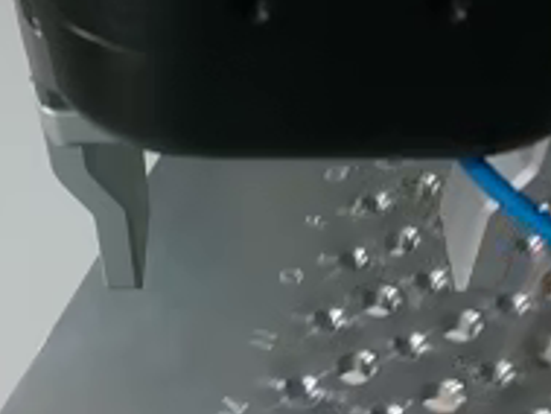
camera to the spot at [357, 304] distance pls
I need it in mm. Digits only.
219
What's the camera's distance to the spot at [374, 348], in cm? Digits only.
21.1
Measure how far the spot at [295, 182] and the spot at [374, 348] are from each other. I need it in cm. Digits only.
5.6
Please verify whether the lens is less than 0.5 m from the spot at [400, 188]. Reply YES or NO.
YES
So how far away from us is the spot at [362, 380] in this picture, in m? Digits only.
0.206
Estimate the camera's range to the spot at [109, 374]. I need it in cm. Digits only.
20.6
